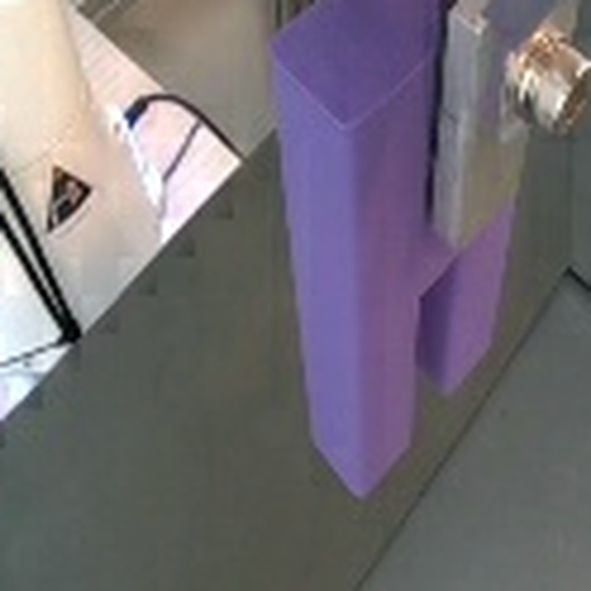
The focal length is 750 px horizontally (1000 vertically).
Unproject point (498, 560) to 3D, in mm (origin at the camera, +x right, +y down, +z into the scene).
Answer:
(135, 132, 484)

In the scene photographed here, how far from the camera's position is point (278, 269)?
1.469 ft

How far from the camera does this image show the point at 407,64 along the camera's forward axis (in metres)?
0.13

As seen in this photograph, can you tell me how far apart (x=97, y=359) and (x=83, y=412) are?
0.84 inches

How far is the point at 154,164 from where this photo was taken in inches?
26.11

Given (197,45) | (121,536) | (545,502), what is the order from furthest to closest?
(197,45) → (545,502) → (121,536)

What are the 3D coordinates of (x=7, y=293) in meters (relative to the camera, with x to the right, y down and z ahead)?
(-0.193, -0.001, 0.524)

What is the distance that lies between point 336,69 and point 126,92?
0.60 meters

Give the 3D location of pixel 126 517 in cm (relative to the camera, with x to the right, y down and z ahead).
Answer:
(-8.9, 8.9, 40.7)

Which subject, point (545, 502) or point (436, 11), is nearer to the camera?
point (436, 11)

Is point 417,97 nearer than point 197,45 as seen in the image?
Yes

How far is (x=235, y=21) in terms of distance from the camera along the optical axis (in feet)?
3.44

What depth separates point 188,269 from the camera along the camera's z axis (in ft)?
1.38

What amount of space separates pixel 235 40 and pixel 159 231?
0.52 m

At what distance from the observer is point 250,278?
438mm

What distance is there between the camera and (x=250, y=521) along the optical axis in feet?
1.45

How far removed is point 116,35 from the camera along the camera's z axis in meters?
0.92

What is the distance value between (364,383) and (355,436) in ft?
0.06

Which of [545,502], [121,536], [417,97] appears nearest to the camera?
[417,97]

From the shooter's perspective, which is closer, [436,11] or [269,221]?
[436,11]

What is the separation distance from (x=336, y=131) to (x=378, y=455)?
0.297ft

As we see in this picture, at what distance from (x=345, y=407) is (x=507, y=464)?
1.201ft

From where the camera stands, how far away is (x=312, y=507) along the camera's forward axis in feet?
1.52
